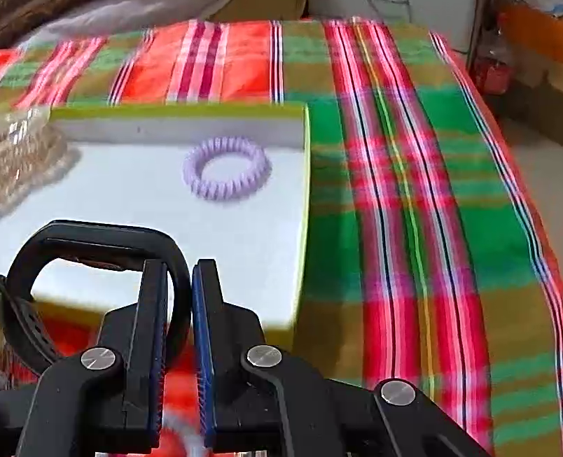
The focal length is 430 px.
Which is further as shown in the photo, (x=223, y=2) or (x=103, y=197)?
(x=223, y=2)

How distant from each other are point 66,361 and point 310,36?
373 mm

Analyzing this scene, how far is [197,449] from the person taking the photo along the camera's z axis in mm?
169

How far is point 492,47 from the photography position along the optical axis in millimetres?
890

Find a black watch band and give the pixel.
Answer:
(37,277)

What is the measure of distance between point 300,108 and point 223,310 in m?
0.193

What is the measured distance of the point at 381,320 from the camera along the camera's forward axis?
0.696 feet

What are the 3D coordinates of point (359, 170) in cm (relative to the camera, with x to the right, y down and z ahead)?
(5.1, -3.6, 27.5)

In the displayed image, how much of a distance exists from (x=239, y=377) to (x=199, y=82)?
0.982 ft

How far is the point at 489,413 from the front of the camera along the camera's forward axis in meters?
0.179

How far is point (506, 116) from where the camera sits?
1060 millimetres

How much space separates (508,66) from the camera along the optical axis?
89.9cm

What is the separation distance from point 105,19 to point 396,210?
531mm

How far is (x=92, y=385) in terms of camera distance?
0.068 m

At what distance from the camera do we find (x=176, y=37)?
1.232ft

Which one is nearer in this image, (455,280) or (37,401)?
(37,401)

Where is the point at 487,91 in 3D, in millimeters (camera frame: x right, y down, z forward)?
(523, -304, 937)

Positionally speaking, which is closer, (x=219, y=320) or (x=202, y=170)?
(x=219, y=320)

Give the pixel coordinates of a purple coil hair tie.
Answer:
(227,169)
